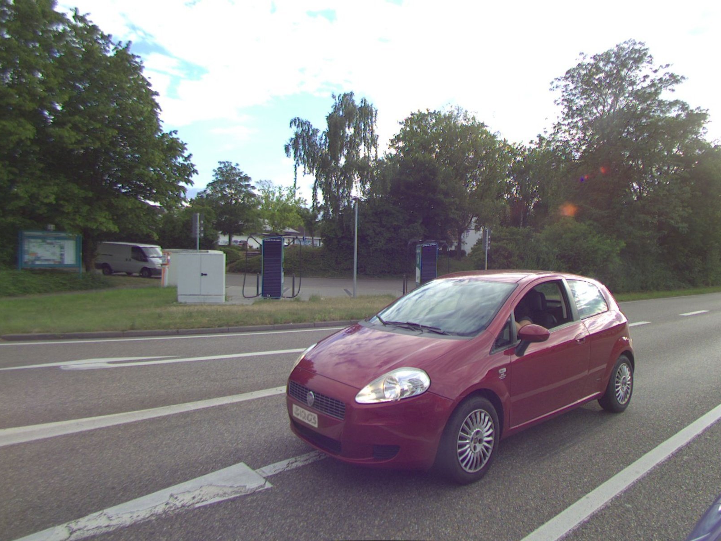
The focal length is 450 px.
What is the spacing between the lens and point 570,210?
3336 centimetres

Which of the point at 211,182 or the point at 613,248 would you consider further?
the point at 211,182

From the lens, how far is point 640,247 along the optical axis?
106 ft

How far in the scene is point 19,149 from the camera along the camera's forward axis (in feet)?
57.9

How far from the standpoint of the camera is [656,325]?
11334 mm

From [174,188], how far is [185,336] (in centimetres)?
1611

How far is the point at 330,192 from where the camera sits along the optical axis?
112ft

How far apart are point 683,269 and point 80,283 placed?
4354 cm

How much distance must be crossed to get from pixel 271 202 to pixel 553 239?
50945mm

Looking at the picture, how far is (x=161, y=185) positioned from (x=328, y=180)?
14669 mm

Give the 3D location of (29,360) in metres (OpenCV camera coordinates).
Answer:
(-4.93, 1.30, 6.95)

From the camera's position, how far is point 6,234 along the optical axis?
18341 millimetres

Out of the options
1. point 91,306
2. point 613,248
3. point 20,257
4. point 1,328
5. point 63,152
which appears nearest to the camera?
point 1,328

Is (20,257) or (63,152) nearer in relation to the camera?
(20,257)

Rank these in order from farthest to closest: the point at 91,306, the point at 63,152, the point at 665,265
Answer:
the point at 665,265 > the point at 63,152 > the point at 91,306

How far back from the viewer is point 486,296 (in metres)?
4.90

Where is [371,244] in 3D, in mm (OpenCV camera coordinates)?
(886, -1969, 35275)

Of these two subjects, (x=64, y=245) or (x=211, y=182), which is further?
(x=211, y=182)

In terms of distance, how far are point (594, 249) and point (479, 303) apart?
24.4 m

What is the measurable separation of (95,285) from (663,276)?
36.6m

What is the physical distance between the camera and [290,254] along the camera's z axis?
3556cm

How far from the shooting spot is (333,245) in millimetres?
35032

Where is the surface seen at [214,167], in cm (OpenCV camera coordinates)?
(-1515, -1028, 4724)
